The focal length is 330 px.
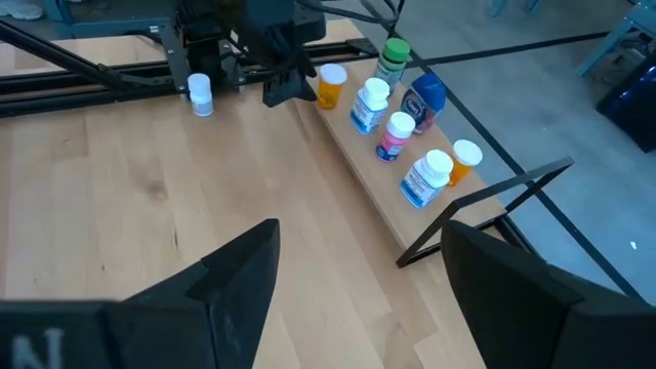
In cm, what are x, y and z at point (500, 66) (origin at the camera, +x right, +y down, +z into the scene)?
(135.0, -91.0, 254.3)

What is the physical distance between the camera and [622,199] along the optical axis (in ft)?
6.32

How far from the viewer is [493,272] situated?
0.08 m

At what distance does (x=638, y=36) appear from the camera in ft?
8.55

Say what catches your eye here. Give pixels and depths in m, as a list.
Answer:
- green bottle (393, 62): 0.575 m

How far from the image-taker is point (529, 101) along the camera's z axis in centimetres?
232.8

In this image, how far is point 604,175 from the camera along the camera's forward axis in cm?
201.9

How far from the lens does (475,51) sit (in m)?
2.60

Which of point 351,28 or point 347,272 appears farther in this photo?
point 351,28

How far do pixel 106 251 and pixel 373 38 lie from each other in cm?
247.7

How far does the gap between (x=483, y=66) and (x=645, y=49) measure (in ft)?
4.52

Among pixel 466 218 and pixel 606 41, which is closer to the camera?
pixel 466 218

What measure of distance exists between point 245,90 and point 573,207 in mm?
1953

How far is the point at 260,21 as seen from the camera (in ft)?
1.18

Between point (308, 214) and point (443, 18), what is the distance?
2907 millimetres

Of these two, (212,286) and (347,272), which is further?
(347,272)

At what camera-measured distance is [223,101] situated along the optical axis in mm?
620

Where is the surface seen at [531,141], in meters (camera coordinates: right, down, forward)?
(1.298, -0.263, 2.077)
